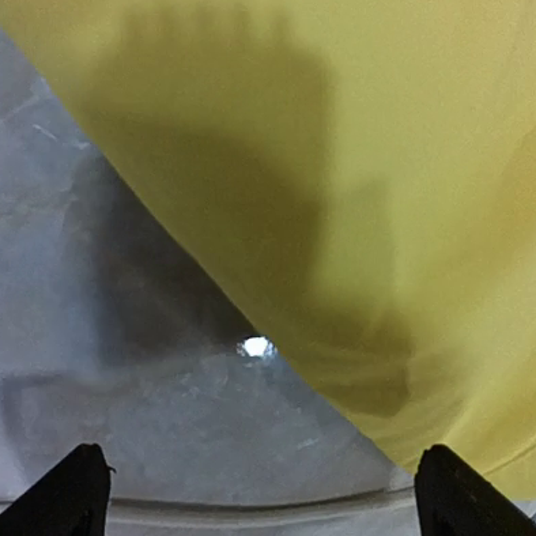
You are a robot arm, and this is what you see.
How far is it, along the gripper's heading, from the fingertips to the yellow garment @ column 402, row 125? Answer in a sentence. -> The yellow garment @ column 402, row 125 lies ahead of the gripper tips, along the gripper axis, by 1.8 inches.
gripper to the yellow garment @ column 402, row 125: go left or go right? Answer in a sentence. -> Relative to the end effector, the yellow garment @ column 402, row 125 falls on the right.
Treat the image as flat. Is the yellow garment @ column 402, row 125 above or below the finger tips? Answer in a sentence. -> In the image, the yellow garment @ column 402, row 125 is above the finger tips.
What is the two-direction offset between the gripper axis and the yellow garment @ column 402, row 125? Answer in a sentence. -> The in-plane displacement from the gripper axis to the yellow garment @ column 402, row 125 amounts to 1.3 inches to the right and 2.6 inches up.
